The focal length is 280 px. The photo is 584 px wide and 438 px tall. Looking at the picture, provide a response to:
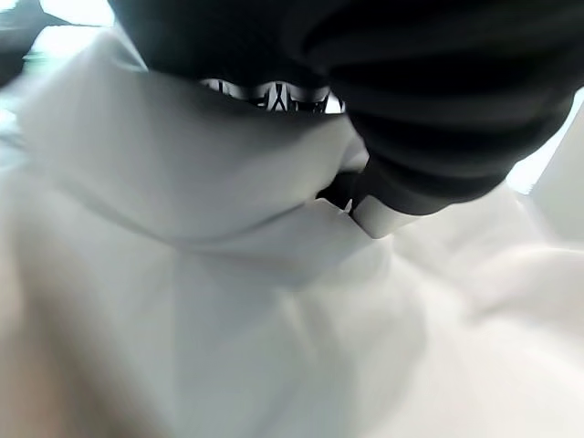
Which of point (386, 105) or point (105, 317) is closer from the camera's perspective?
point (386, 105)

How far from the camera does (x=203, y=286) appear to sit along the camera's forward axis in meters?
0.128

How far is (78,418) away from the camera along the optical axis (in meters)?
0.100

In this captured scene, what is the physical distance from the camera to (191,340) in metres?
0.115

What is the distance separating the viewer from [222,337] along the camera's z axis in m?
0.118

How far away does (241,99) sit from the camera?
88 mm

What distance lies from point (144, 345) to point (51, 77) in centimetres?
10.2

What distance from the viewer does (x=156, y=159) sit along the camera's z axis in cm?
10.0

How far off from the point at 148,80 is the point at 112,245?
74 mm

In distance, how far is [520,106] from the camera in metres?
0.051

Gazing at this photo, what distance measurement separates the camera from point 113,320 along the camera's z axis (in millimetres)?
114

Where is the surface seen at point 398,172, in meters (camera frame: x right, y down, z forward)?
(0.027, -0.017, 0.077)

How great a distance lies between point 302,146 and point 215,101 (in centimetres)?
3.1

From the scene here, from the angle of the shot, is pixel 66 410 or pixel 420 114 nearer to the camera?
pixel 420 114

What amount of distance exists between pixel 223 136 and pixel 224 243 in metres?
0.048

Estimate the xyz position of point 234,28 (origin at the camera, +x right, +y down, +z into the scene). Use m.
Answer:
(-0.014, -0.044, 0.061)

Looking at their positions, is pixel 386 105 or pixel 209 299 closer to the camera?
pixel 386 105
